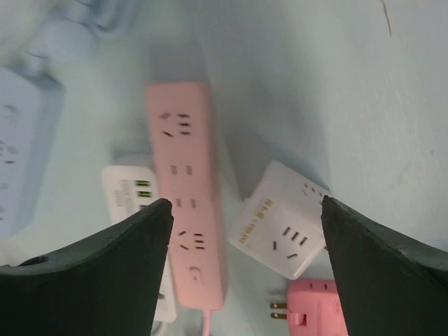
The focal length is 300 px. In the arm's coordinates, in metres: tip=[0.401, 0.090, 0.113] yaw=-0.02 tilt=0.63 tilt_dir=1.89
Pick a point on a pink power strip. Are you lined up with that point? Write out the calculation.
Pink power strip: pixel (178, 101)
Going straight down, the gripper lands at: (271, 162)
Gap right in the image ~ -0.067 m
Gap up in the image ~ 0.044 m
Image right, in the arm's axes = (cos(yaw), sin(yaw)) = (cos(-0.02), sin(-0.02)) = (1.000, -0.020)
Image up, in the arm's axes = (-sin(yaw), cos(yaw)) = (0.020, 1.000)
Move = gap right * image right + gap up * image up = -0.067 * (1.000, -0.020) + 0.044 * (0.020, 1.000) = (-0.066, 0.045) m
New position = tip + move = (0.401, 0.090) + (-0.066, 0.045) = (0.335, 0.135) m
Length of the move = sqrt((-0.066)**2 + 0.045**2) = 0.080 m
Lined up (within 0.02 m)? 0.080 >= 0.02, so no
